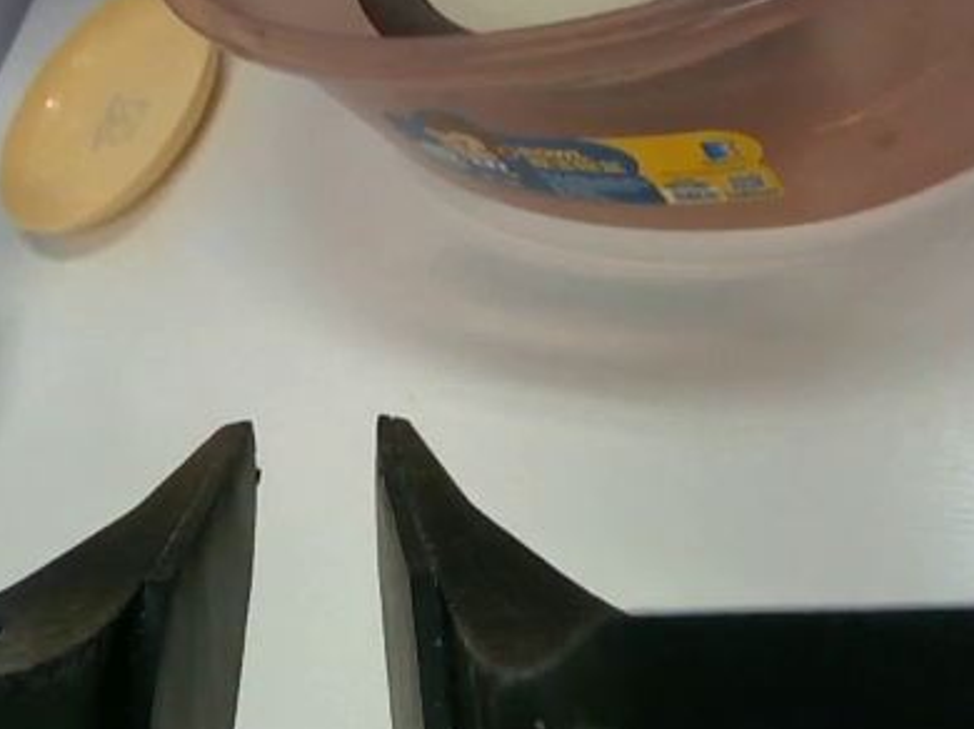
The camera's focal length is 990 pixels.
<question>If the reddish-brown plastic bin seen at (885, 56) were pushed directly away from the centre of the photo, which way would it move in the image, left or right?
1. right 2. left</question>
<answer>1.</answer>
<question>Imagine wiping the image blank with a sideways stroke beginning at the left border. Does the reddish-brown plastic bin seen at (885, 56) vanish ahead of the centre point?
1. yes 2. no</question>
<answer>2.</answer>
